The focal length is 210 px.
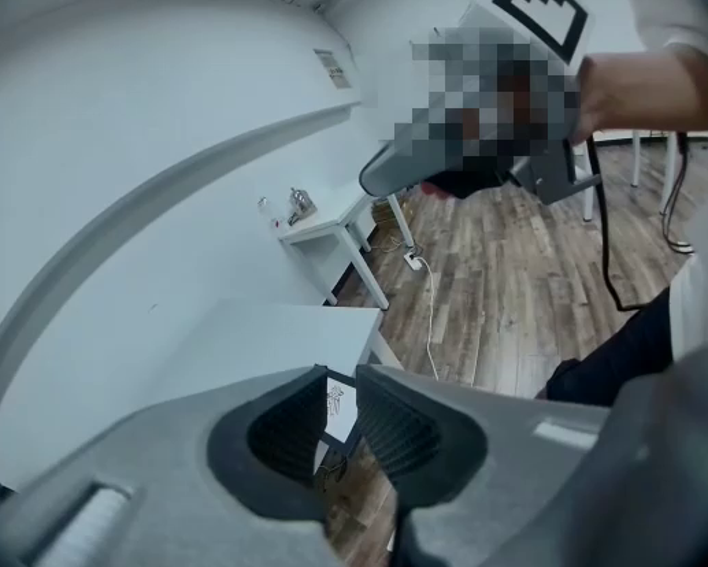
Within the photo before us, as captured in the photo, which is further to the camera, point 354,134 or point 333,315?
point 354,134

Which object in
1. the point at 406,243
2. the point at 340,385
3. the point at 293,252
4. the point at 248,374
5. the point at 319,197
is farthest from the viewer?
the point at 406,243

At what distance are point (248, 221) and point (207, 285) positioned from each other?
482 mm

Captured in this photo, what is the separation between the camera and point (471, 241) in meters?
1.503

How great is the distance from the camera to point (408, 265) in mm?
1680

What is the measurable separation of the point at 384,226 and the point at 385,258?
615 mm

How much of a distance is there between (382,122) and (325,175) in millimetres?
1721

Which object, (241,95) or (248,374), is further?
(241,95)

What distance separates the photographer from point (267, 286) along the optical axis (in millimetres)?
1314

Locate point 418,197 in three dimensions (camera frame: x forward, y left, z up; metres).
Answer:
(2.627, -0.888, 1.163)

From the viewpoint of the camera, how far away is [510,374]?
0.763 meters

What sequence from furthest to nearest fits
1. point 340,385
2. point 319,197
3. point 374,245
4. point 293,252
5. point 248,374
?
point 374,245
point 319,197
point 293,252
point 248,374
point 340,385

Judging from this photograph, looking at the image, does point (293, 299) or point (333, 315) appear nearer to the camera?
point (333, 315)

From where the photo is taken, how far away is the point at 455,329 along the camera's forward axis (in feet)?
3.523

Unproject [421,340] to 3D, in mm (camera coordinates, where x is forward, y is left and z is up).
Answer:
(1135, -380, -325)

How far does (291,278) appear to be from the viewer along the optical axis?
1.459 metres

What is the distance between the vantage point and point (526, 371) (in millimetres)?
729

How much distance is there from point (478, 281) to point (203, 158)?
1.843 meters

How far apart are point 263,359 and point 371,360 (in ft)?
0.895

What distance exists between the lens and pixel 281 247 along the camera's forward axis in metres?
1.399

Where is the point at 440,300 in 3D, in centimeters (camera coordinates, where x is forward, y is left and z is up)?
(126.9, -54.9, -11.3)

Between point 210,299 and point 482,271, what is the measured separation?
5.513 feet

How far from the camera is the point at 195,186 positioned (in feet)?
3.036
